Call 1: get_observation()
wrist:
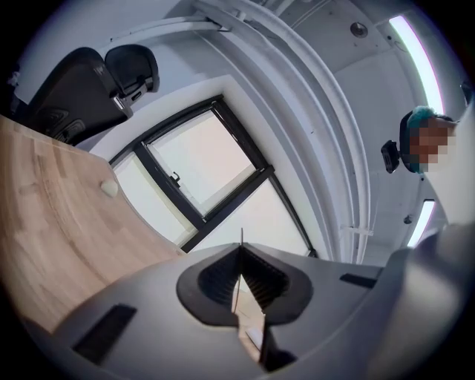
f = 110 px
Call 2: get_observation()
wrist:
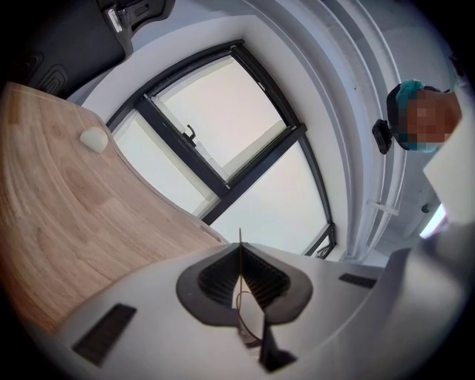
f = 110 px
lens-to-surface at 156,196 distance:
11 in
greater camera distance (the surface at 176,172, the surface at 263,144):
The surface at 263,144
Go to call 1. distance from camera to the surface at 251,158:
41 in
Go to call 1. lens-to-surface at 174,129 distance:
31 in
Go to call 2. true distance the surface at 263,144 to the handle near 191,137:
21 in
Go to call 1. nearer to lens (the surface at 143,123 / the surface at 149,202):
The surface at 143,123
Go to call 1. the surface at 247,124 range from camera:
38 in
